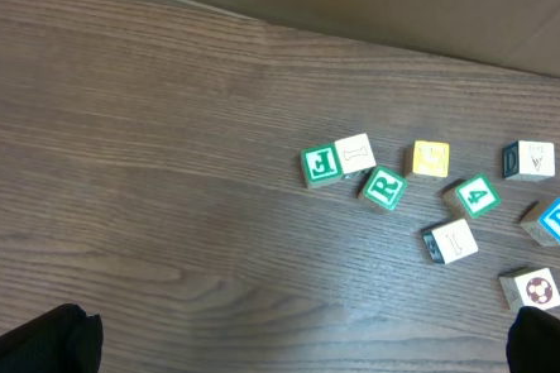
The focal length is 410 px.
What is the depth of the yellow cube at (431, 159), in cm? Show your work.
Physical size ≈ 3.5 cm
Edge pixels: (407, 158), (448, 160)
Size in the image = √((448 − 407)² + (160 − 158)²) = 41 px
Depth = focal length × physical size ÷ size in the image = 410 × 3.5 ÷ 41 = 35.0 cm
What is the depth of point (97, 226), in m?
0.378
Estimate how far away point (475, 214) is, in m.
0.346
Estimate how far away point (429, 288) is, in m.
0.365
